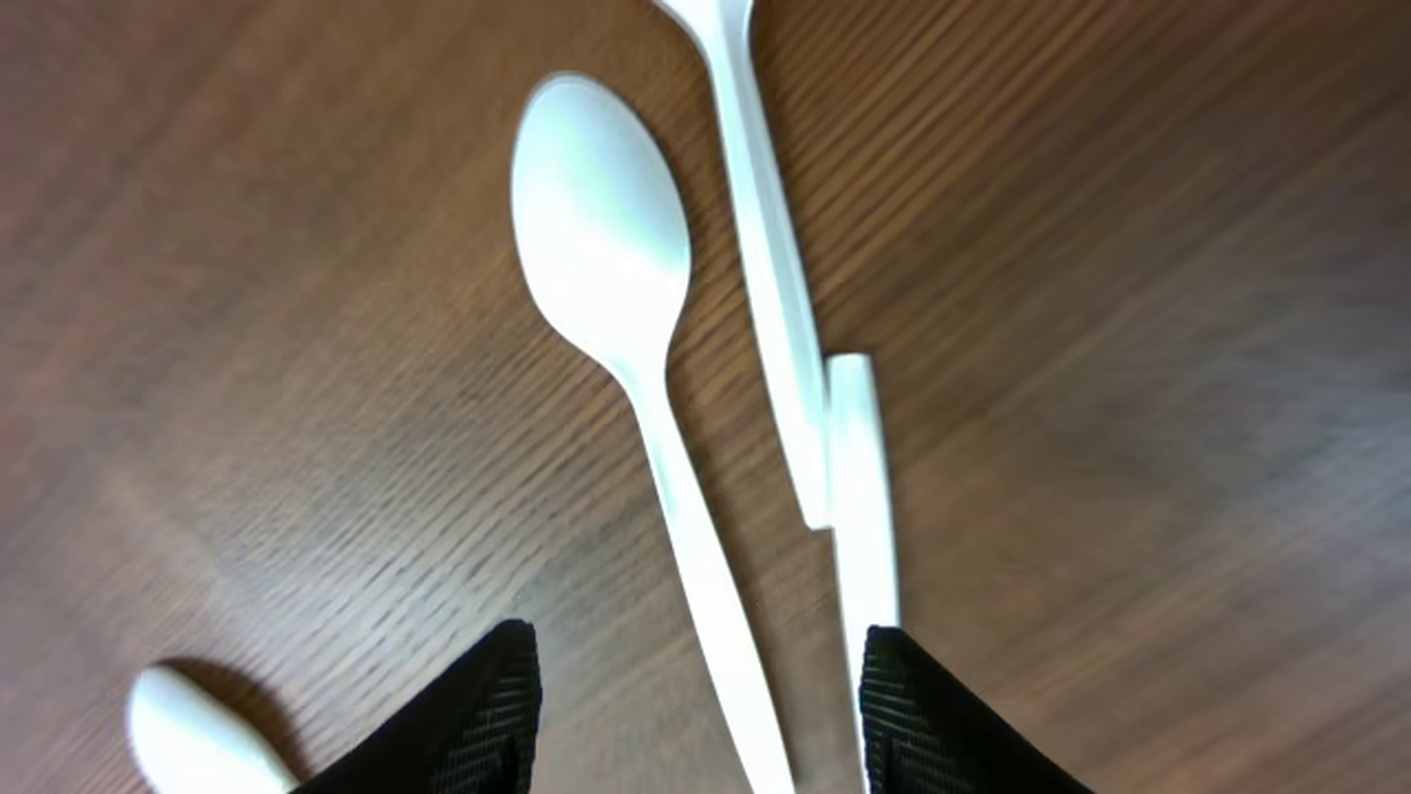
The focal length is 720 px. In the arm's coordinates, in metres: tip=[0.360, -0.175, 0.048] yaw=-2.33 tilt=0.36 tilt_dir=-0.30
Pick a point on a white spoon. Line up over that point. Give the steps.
White spoon: pixel (203, 753)
Spot straight below the gripper: (747, 521)
Error right in the image ≈ -0.148 m
Error up in the image ≈ -0.074 m
Image right, in the arm's axes = (cos(yaw), sin(yaw)) = (cos(-2.33), sin(-2.33)) = (-0.688, -0.725)
Image up, in the arm's axes = (-sin(yaw), cos(yaw)) = (0.725, -0.688)
Move = error right × image right + error up × image up = -0.148 × (-0.688, -0.725) + (-0.074) × (0.725, -0.688) = (0.048, 0.158) m
Goal = tip + move = (0.360, -0.175) + (0.048, 0.158) = (0.408, -0.017) m
Length of the move = √(0.048² + 0.158²) = 0.165 m
Lined up before moving (within 0.02 m)? 0.165 ≥ 0.02, so no
